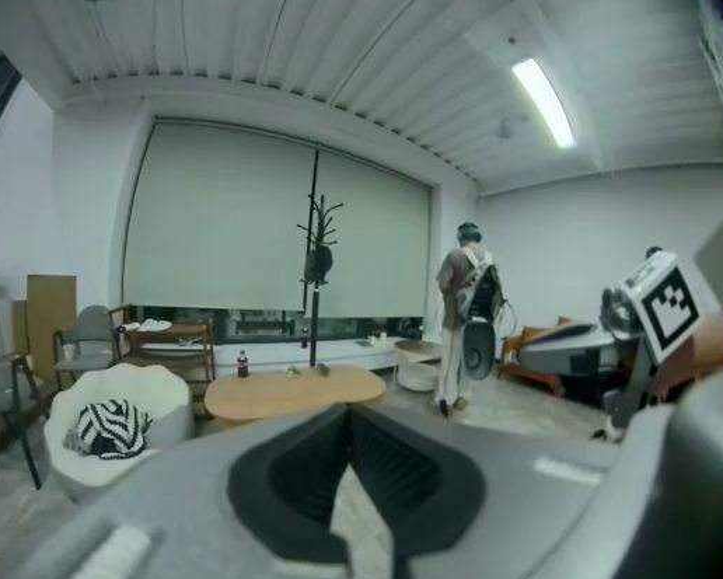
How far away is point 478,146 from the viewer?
2.151 metres

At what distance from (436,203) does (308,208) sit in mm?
1766

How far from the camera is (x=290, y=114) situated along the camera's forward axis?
1603mm

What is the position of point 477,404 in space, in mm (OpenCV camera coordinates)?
(1073, 1030, 1680)

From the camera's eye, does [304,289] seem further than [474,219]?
No

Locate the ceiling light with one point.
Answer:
[541, 101]

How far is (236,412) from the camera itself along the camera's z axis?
701 mm

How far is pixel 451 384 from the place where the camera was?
1573 mm

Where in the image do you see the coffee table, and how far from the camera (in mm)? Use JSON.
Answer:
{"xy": [293, 394], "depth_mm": 939}

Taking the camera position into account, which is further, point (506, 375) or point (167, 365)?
point (506, 375)

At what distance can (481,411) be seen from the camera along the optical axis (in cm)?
155.8

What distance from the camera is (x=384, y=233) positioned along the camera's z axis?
243.9 centimetres

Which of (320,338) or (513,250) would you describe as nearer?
(320,338)

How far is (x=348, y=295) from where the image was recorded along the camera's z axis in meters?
2.227

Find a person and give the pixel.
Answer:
(460, 313)

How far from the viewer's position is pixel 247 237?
169.6 centimetres

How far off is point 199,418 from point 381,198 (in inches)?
107.57

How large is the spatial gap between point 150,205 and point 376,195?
7.446 ft

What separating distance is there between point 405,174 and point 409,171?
0.082 meters

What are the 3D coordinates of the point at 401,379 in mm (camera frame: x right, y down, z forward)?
(402, 874, 1970)
